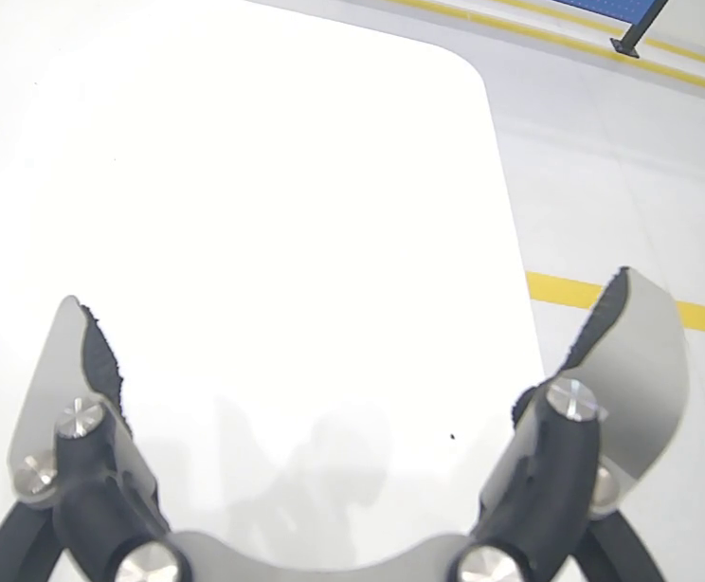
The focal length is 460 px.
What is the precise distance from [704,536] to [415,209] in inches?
52.49

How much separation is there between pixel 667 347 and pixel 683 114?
2.83 metres

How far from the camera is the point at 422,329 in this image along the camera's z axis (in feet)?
0.86

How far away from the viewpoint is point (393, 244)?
0.29 m

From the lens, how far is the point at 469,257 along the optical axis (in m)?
0.30

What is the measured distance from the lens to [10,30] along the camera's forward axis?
0.31m

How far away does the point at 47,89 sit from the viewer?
29.0 cm

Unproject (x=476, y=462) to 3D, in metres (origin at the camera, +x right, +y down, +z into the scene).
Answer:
(0.061, 0.084, 0.228)

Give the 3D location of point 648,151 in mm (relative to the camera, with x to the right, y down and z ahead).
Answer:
(1300, -610, 2000)

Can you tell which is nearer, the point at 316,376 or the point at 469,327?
the point at 316,376

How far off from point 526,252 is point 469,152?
1270 millimetres

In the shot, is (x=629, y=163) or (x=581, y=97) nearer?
(x=629, y=163)

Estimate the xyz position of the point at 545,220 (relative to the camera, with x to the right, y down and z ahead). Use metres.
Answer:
(0.684, -0.247, 1.631)

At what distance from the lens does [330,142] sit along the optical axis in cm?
32.6

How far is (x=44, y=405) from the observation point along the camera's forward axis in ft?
0.28

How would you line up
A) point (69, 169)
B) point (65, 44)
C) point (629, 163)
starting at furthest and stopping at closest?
point (629, 163)
point (65, 44)
point (69, 169)

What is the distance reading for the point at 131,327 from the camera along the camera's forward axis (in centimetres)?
22.0

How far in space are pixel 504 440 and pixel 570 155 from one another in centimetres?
192.2

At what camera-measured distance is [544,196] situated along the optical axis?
1.70 m

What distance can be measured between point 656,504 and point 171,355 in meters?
1.35

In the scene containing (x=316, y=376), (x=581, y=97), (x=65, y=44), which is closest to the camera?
(x=316, y=376)

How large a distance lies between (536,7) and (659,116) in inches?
34.31

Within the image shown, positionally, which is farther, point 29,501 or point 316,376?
point 316,376
